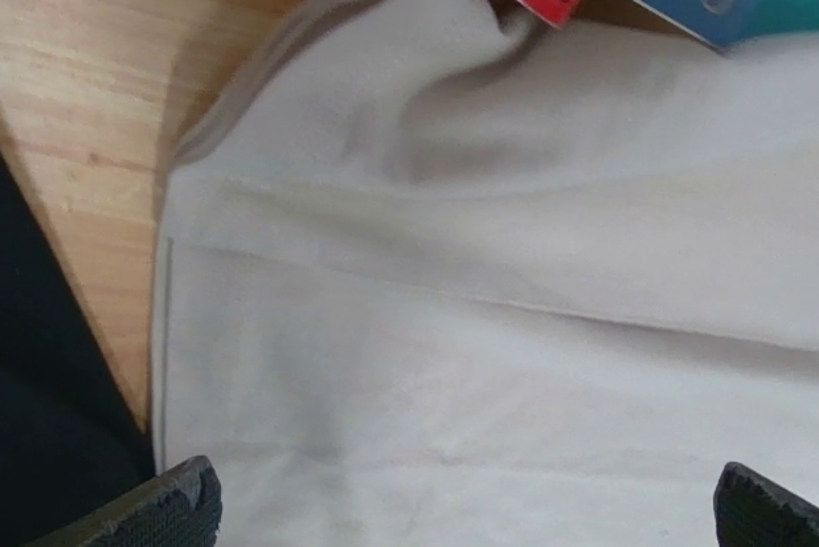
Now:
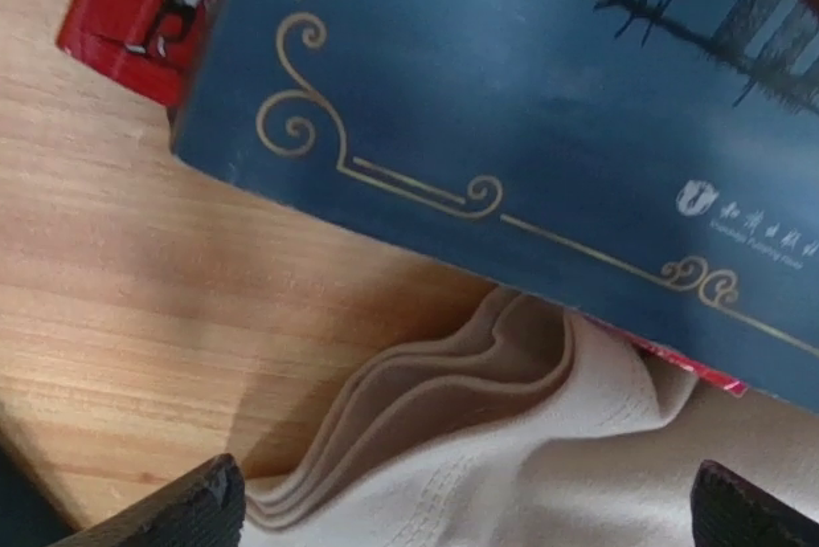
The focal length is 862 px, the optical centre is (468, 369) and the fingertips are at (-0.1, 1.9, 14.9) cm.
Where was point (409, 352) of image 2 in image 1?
[302, 19]
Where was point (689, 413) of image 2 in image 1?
[523, 46]
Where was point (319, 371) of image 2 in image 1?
[231, 37]
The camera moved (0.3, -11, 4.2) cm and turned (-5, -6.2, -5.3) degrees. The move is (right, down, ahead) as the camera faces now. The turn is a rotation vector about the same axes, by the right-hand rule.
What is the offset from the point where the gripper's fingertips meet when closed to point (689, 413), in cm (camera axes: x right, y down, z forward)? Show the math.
Same point in image 1: (523, 46)
Lens distortion: small
Corrected for the turn = (523, 46) rotated by (5, 6.2, 5.3) degrees = (657, -37)
Parallax in y = -37 − 413 = -450 px
Pixels from centre = -37 − 369 = -406 px
Depth = (focal length × move down − pixels from centre × move ahead) ÷ parallax = (862 × (-11) − (-406) × 4.2) ÷ (-450) = (-9482 − (-1705.2)) ÷ (-450) = -7776.8 ÷ (-450) = 17.3 cm
Right of the camera = (x − centre x) × depth ÷ focal length = (689 − 468) × 17.3 ÷ 862 = 4.4 cm
Down from the camera = (y − centre y) × depth ÷ focal length = (413 − 369) × 17.3 ÷ 862 = 0.9 cm
From the fingertips = (right, down, depth) − fingertips = (4.4, 0.9, 17.3) − (-0.1, 1.9, 14.9) = (4.5, -1.0, 2.4) cm
Between the fingers? no
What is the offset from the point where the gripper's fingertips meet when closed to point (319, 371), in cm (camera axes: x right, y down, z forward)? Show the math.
Same point in image 1: (231, 37)
Lens distortion: small
Corrected for the turn = (231, 37) rotated by (5, 6.2, 5.3) degrees = (357, -61)
Parallax in y = -61 − 371 = -432 px
Pixels from centre = -61 − 369 = -430 px
Depth = (focal length × move down − pixels from centre × move ahead) ÷ parallax = (862 × (-11) − (-430) × 4.2) ÷ (-432) = (-9482 − (-1806)) ÷ (-432) = -7676 ÷ (-432) = 17.8 cm
Right of the camera = (x − centre x) × depth ÷ focal length = (319 − 468) × 17.8 ÷ 862 = -3.1 cm
Down from the camera = (y − centre y) × depth ÷ focal length = (371 − 369) × 17.8 ÷ 862 = 0.0 cm
From the fingertips = (right, down, depth) − fingertips = (-3.1, 0.0, 17.8) − (-0.1, 1.9, 14.9) = (-3.0, -1.9, 2.9) cm
Between the fingers? no
